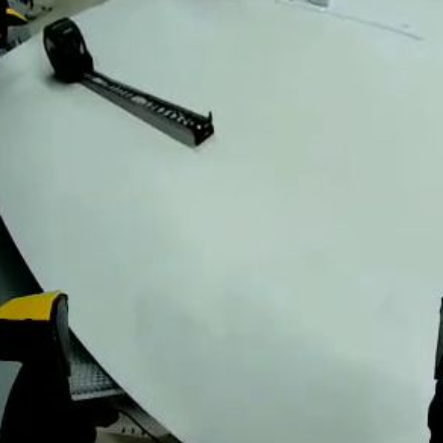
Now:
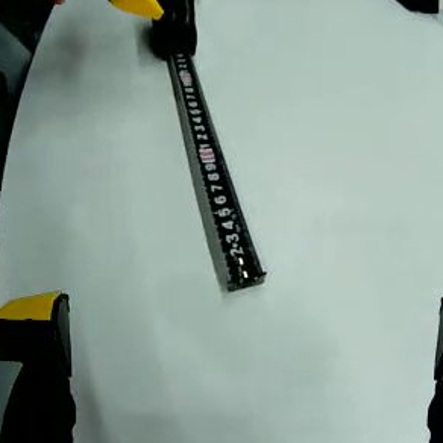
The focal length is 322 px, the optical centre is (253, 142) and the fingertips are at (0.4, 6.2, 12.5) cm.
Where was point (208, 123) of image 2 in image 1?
[141, 102]
